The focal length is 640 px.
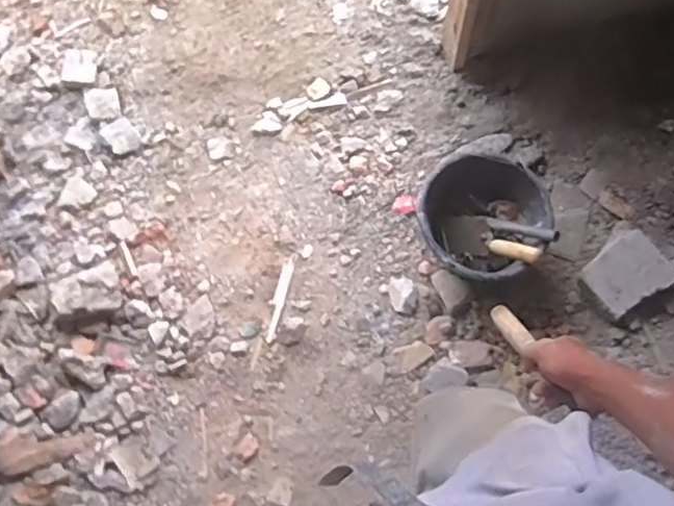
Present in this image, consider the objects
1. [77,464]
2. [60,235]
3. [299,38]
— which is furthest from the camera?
[299,38]

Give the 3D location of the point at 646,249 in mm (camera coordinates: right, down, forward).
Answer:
(659, -7, 1294)

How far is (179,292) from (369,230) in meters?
0.43

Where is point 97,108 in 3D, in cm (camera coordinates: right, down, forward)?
(-55.2, -34.1, 154.3)

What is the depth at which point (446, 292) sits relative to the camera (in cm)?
137.6

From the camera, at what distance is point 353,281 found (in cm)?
140.6

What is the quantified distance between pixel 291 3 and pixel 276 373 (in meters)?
0.93

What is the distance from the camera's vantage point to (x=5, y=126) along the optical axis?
152.4cm

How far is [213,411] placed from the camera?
134.5cm

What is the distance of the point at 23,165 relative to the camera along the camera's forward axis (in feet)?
4.95

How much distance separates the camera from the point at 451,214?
1.35 metres

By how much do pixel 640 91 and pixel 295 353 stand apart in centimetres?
99.8

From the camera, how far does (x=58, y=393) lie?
4.351 ft

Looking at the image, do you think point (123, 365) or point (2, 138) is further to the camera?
point (2, 138)

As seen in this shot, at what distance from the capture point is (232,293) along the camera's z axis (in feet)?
4.65

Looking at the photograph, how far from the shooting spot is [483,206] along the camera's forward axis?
4.414ft

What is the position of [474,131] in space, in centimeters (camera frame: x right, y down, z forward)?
(33.1, -28.9, 147.6)

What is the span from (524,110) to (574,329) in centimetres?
51.6

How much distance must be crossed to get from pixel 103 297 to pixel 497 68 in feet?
3.26

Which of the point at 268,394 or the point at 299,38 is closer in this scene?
the point at 268,394

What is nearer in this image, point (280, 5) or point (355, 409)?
point (355, 409)

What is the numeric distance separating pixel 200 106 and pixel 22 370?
67.3 centimetres

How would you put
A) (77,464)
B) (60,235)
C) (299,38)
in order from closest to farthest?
(77,464) → (60,235) → (299,38)
